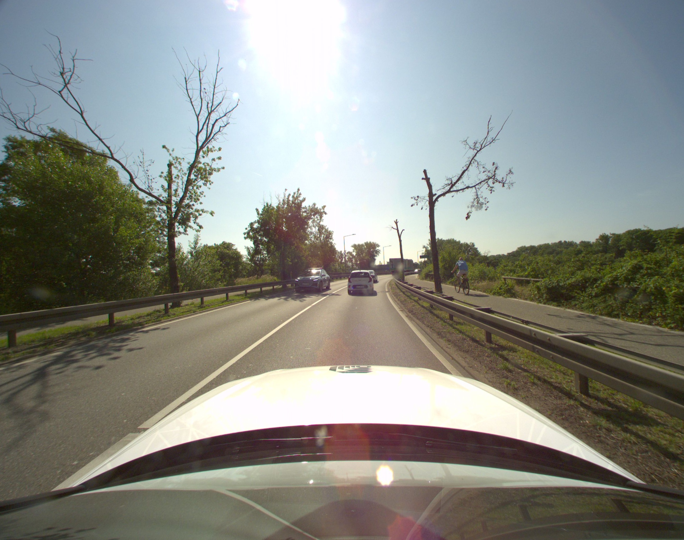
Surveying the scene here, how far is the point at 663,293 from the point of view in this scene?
5058mm

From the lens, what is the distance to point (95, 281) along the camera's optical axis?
11.6m

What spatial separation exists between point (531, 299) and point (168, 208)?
14499 mm

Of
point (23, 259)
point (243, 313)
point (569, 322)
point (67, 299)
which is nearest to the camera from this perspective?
point (569, 322)

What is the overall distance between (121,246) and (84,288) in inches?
110

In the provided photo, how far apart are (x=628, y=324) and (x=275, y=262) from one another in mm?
36404

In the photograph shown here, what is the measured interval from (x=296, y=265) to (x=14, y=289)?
988 inches

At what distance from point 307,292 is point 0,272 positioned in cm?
1345

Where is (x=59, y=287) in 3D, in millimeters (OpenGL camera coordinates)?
(-11768, -755, -10477)

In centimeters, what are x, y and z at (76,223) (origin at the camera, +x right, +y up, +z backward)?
(-1114, 183, -1056)

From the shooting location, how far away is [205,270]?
66.3 feet

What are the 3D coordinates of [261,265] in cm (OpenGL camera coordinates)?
(-1419, 48, -4262)

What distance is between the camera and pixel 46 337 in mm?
5789

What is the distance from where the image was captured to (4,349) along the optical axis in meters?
4.85

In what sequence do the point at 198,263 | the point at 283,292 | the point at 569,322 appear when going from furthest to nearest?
the point at 198,263 > the point at 283,292 > the point at 569,322

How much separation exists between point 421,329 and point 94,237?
1409 centimetres

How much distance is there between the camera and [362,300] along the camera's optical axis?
12.5 meters

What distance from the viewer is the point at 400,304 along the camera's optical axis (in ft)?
34.1

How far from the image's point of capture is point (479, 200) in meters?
9.80

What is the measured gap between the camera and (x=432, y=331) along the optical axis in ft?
19.1

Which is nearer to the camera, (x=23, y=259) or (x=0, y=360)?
(x=0, y=360)

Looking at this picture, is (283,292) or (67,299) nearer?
(67,299)
